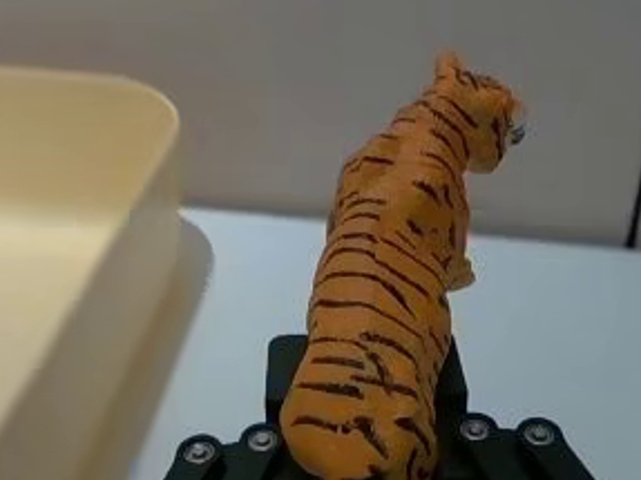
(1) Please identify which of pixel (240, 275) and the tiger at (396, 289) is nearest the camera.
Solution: the tiger at (396, 289)
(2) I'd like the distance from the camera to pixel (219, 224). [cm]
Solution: 44.4 cm
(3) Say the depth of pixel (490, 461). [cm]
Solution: 14.5 cm
